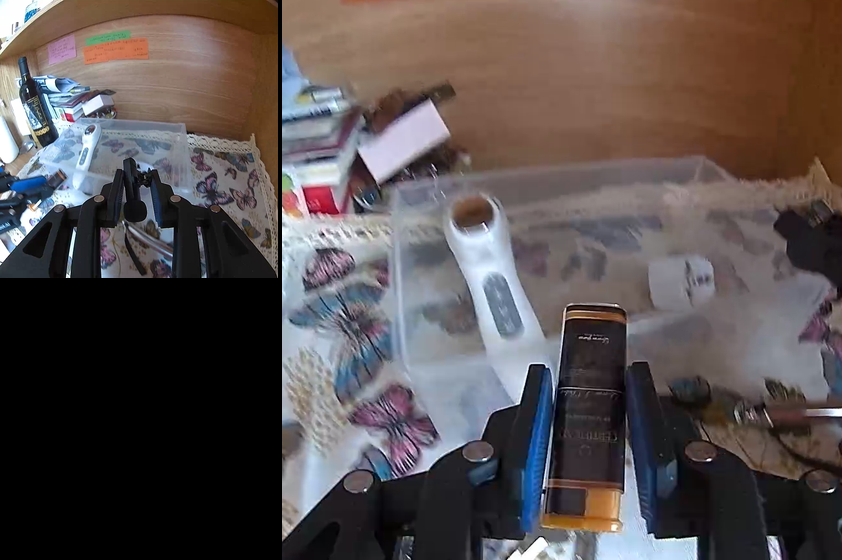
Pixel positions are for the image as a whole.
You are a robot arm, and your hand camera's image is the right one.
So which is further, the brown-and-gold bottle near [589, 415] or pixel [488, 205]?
Pixel [488, 205].
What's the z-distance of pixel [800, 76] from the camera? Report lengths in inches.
16 inches.
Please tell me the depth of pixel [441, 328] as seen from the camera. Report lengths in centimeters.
25 centimeters.
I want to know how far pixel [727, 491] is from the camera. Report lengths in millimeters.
63 millimeters.
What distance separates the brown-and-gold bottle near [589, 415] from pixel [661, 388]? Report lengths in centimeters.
13 centimeters.
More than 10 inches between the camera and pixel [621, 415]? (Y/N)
N.
